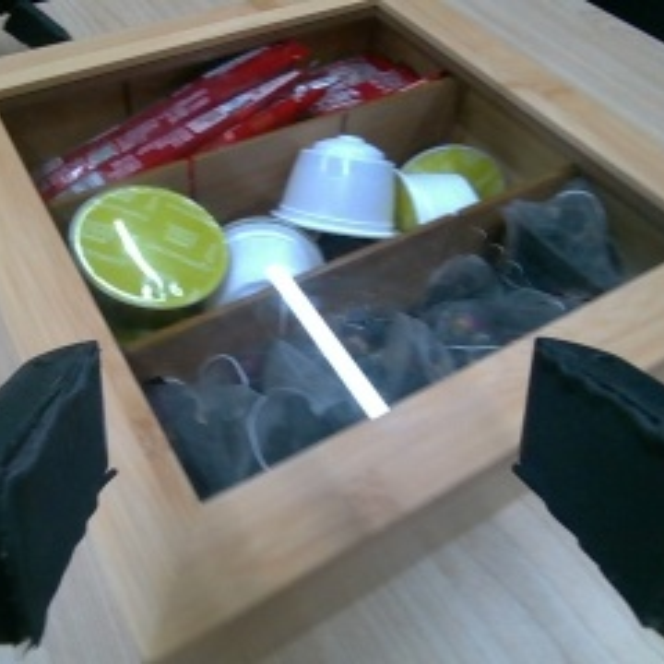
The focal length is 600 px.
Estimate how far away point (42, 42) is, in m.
0.383
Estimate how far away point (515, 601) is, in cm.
20.3
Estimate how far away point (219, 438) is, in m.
0.167
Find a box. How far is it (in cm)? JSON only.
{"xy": [231, 565], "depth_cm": 13.5}
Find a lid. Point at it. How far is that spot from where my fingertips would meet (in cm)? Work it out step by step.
Where the fingertips would meet: pixel (309, 367), depth ≈ 11.2 cm
Lid: pixel (148, 236), depth ≈ 20.4 cm
Ahead = object depth − fingertip depth = 20.4 − 11.2 = 9.2 cm
Right of the fingertips ≈ -4.7 cm
Down from the fingertips ≈ -3.9 cm
Distance = √(ahead² + right² + down²) = √(9.2² + (-4.7)² + (-3.9)²) = 11.0 cm
